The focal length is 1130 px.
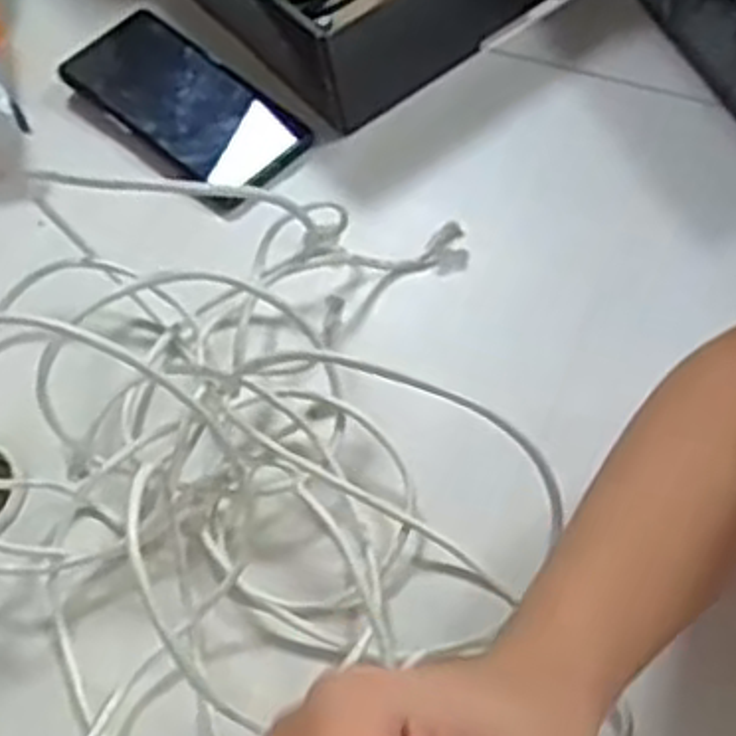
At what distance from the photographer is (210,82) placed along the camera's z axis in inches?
30.11

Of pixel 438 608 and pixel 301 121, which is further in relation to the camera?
pixel 301 121

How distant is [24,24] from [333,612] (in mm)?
483

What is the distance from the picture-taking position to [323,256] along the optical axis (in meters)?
0.68

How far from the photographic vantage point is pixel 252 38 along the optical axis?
77.9 centimetres

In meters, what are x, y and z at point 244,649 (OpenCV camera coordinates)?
(-0.061, 0.140, 0.562)

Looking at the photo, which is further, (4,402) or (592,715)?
(4,402)

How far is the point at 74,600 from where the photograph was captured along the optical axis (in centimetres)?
59.5

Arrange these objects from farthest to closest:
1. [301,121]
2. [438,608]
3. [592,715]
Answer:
[301,121] → [438,608] → [592,715]

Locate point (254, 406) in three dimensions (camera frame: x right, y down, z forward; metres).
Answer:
(-0.057, 0.021, 0.590)

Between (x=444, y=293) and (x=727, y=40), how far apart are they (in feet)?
0.72

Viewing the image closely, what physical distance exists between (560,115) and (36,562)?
0.41 m

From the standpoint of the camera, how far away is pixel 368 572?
567mm

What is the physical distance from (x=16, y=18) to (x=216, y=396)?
1.261ft

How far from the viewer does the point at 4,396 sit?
2.155 feet

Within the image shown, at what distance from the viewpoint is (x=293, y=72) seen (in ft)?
2.45

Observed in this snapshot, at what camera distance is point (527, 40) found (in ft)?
2.50

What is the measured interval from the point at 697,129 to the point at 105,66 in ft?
1.24

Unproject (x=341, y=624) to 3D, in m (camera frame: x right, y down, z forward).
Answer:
(-0.013, 0.127, 0.556)

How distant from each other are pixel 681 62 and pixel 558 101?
0.08 meters

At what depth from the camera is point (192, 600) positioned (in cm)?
56.6

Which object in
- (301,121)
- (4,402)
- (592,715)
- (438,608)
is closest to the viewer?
(592,715)
